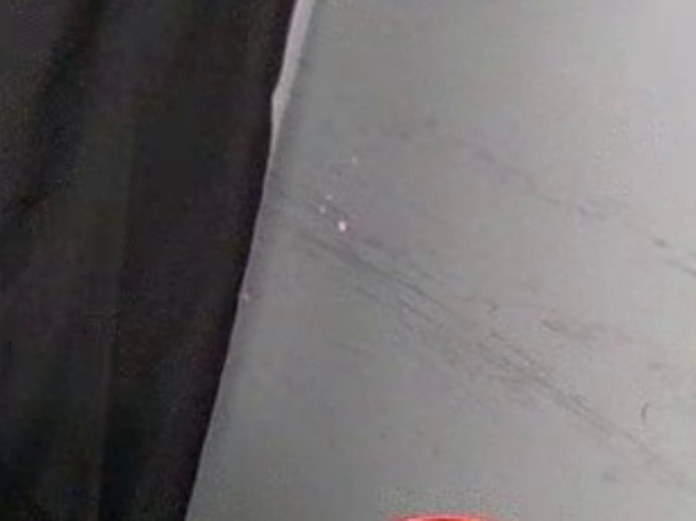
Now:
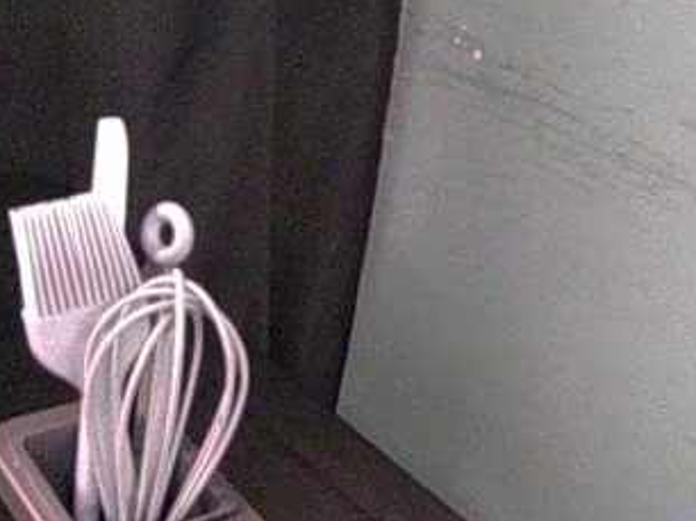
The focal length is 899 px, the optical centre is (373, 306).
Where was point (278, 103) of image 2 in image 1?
[129, 256]
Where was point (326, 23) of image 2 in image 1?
[186, 180]
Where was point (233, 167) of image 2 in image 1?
[73, 318]
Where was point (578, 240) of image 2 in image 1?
[436, 426]
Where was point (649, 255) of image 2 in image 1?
[507, 451]
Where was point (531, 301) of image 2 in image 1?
[384, 484]
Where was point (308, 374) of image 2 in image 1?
out of view
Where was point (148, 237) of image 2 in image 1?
out of view
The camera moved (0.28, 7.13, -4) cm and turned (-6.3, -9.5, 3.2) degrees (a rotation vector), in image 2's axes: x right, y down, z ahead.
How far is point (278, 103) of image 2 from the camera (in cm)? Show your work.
Match in image 1: (129, 256)
Lens distortion: small
Corrected for the turn = (129, 256) rotated by (6.3, 9.5, -3.2) degrees = (277, 168)
Disparity in y = 168 - 103 = 65 px
Pixels from centre = 168 - 306 = -138 px
Depth = (focal length × move down - pixels from centre × move ahead) / disparity = (899 × 7.13 - (-138) × (-4)) / 65 = (6409.87 - 552) / 65 = 5857.87 / 65 = 90.1 cm
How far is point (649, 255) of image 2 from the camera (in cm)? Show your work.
Match in image 1: (507, 451)
Lens distortion: small
Corrected for the turn = (507, 451) rotated by (6.3, 9.5, -3.2) degrees = (668, 342)
Disparity in y = 342 - 255 = 87 px
Pixels from centre = 342 - 306 = 36 px
Depth = (focal length × move down - pixels from centre × move ahead) / disparity = (899 × 7.13 - 36 × (-4)) / 87 = (6409.87 - (-144)) / 87 = 6553.87 / 87 = 75.3 cm
